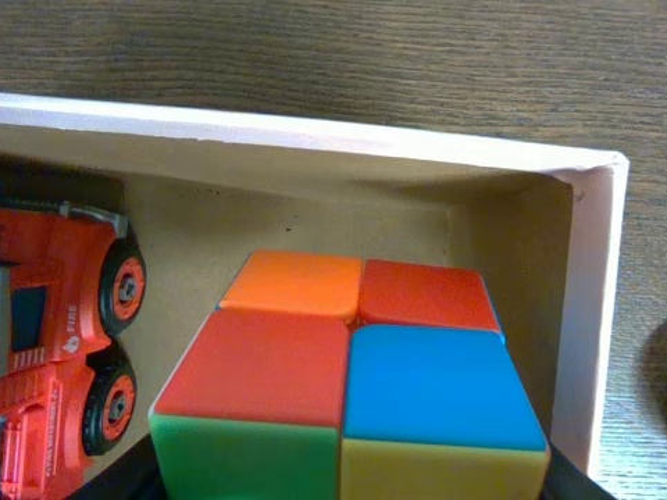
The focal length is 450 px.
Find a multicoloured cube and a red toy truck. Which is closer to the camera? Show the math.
Multicoloured cube: pixel (271, 432), depth ≈ 6.0 cm
Red toy truck: pixel (15, 286), depth ≈ 11.9 cm
Depths: 6.0 < 11.9
Closer: multicoloured cube
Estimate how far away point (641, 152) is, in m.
0.181
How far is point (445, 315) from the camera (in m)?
0.083
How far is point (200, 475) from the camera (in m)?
0.063
